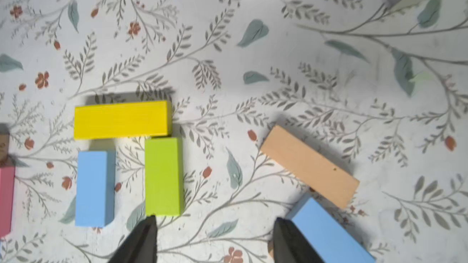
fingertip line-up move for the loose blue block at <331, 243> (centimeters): 8.5 right; 8.8 down
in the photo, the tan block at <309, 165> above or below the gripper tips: above
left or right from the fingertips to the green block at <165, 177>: left
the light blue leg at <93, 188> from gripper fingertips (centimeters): 16.3
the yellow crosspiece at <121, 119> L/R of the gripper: left
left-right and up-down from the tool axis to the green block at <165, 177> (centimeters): 4.6 left; 6.1 down
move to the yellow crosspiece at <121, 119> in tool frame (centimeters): 8.8 left; 2.7 down; 12.2 forward
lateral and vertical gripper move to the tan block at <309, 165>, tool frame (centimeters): 7.2 right; 4.4 down
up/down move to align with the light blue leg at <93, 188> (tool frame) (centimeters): 7.5 down
